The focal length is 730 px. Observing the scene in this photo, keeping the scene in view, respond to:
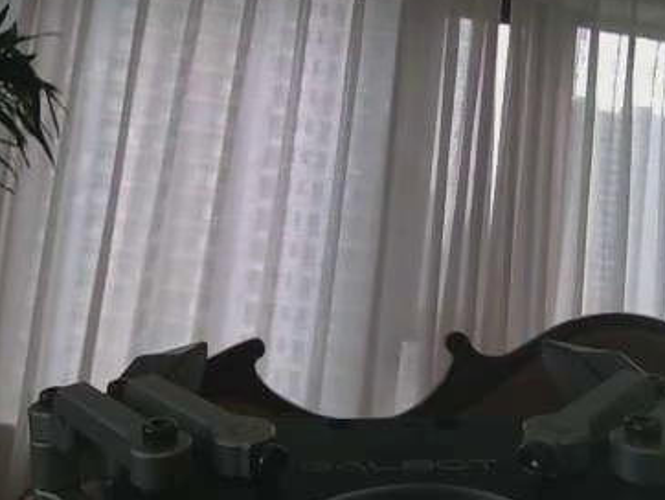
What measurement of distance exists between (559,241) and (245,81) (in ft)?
4.243

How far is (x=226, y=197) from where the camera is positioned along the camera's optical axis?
2519mm

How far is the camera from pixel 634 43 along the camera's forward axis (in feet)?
9.046

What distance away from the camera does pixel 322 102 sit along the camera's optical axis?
2.573 m

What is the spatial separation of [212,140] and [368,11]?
2.447 ft

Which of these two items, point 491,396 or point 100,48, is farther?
point 100,48

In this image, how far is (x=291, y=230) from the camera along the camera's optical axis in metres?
2.543

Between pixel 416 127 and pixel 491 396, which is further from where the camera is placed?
pixel 416 127

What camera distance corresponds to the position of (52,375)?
94.64 inches

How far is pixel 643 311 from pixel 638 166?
1.802 feet

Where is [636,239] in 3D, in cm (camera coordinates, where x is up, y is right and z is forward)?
(4.0, 114.8, 272.2)

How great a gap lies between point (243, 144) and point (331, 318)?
684 mm

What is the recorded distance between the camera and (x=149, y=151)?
8.184ft

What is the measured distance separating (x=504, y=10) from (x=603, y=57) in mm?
428

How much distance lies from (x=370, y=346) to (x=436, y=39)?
3.761 feet

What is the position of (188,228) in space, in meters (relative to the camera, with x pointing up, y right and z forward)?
(0.076, -0.496, 2.500)

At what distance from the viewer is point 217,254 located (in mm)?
2509

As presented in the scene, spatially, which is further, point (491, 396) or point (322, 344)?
point (322, 344)

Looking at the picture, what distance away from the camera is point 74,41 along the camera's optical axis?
248.9 centimetres

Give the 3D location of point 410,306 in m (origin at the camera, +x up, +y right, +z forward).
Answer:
(-0.194, 0.276, 2.586)

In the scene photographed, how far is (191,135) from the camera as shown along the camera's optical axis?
251.3 centimetres
